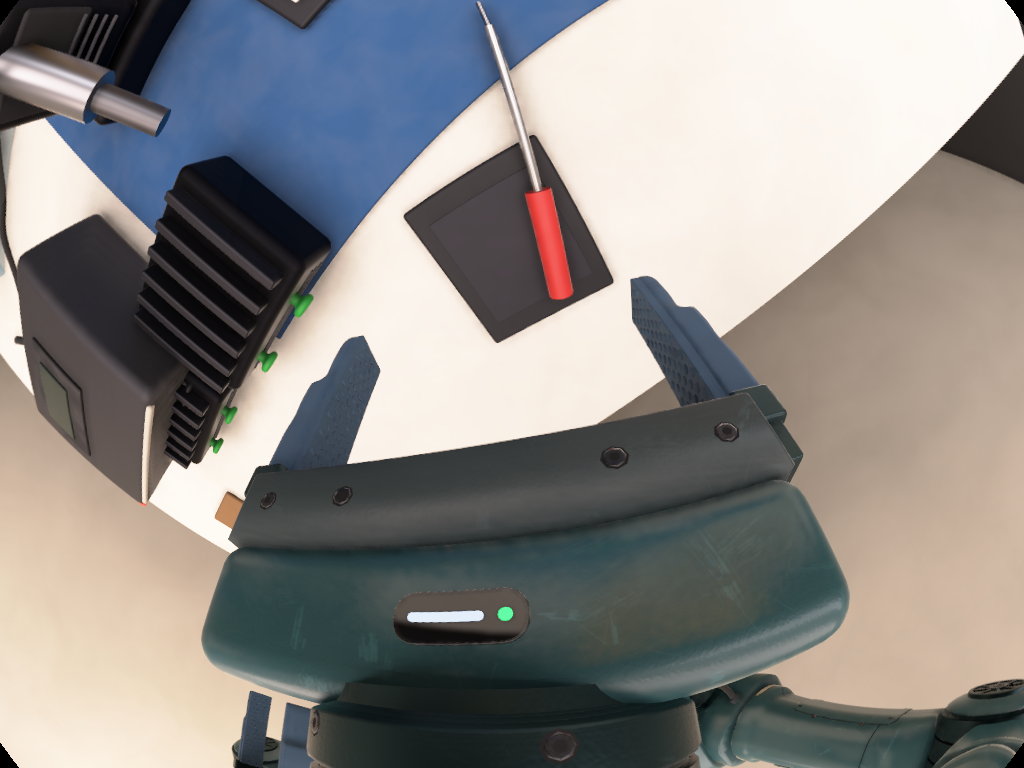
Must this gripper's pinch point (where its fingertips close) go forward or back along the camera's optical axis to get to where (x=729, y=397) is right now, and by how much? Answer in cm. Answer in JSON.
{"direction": "back", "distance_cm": 8.7}

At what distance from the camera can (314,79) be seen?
174 millimetres

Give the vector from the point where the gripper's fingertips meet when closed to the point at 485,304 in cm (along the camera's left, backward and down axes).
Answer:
(1.4, -13.7, -3.8)

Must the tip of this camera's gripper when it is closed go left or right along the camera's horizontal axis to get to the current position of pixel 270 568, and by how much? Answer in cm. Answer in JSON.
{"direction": "left", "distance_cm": 3.7}

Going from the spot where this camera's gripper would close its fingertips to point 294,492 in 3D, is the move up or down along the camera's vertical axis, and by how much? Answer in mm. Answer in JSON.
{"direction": "down", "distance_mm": 47}

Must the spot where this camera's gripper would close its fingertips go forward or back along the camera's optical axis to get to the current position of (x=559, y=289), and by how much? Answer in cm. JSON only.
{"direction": "forward", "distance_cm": 11.4}

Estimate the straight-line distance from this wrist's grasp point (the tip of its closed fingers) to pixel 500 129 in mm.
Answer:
160

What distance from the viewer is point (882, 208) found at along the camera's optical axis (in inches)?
28.71

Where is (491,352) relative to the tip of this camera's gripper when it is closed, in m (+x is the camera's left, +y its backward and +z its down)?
(0.011, -0.172, -0.003)

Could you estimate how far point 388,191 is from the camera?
0.773 feet

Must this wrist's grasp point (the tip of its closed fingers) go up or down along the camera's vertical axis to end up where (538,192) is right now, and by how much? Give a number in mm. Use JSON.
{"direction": "up", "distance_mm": 100}

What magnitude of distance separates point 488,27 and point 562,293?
19.4 cm

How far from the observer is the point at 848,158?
0.201 metres

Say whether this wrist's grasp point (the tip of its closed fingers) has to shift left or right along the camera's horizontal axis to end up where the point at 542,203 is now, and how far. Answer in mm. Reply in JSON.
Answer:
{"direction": "right", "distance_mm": 26}

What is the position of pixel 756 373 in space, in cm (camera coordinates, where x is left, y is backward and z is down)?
(-67.8, -89.3, -2.9)

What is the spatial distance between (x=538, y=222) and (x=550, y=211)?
11 mm

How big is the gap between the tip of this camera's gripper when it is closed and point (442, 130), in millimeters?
162

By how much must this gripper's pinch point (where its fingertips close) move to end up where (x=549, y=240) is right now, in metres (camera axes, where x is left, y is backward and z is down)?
(-0.032, -0.091, -0.073)

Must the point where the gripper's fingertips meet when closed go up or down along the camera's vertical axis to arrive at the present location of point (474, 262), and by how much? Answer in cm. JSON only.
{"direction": "up", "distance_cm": 6.5}
